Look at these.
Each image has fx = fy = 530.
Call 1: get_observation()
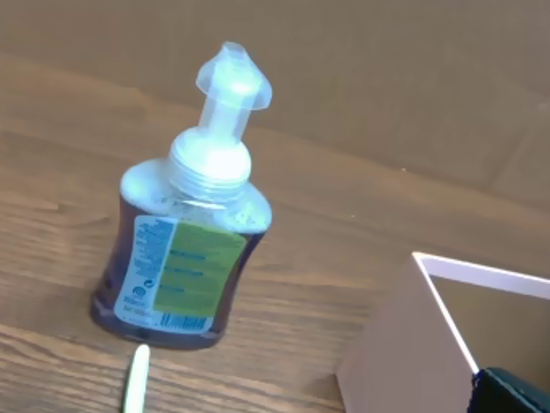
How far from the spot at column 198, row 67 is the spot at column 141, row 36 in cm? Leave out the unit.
6.9
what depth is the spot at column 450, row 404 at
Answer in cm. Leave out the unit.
22.6
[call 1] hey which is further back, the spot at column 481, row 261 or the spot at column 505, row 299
spot at column 481, row 261
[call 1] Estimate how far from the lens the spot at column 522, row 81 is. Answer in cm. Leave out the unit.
60.9
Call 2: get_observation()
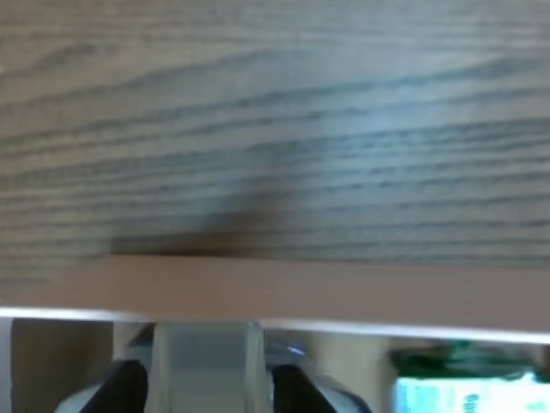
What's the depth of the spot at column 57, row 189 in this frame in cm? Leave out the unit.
22.8
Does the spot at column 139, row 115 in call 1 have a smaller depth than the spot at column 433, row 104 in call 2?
No
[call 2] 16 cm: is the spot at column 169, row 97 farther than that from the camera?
Yes
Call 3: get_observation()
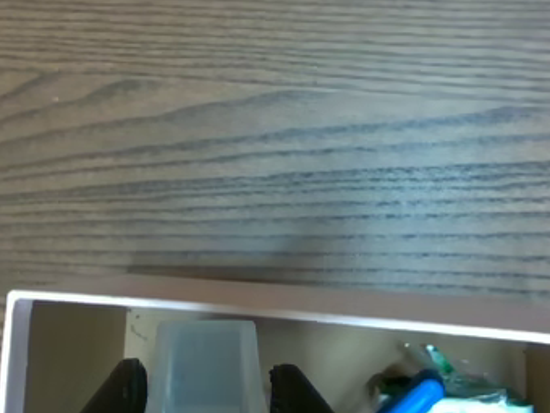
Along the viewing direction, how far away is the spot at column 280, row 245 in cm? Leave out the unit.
25.1
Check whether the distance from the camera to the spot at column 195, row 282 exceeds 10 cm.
Yes
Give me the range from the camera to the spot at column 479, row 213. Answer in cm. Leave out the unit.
24.5
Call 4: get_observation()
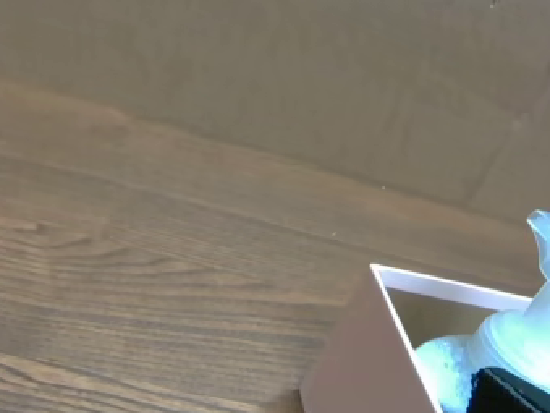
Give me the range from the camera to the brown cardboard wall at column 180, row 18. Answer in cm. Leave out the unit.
53.9
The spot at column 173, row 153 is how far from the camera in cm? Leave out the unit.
54.3
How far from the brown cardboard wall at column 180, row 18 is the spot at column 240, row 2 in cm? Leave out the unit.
6.4
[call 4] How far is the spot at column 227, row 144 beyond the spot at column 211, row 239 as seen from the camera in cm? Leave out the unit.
17.3
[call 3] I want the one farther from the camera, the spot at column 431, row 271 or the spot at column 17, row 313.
spot at column 431, row 271
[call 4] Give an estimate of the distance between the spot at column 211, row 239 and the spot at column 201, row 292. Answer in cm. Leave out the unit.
7.1
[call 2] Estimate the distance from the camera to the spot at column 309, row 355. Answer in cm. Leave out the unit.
22.7
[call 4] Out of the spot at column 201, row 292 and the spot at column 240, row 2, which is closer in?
spot at column 201, row 292
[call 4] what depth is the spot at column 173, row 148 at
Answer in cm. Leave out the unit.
55.4
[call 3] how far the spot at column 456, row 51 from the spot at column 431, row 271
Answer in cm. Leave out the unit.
10.2
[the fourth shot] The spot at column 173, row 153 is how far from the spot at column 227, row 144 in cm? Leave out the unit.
8.6
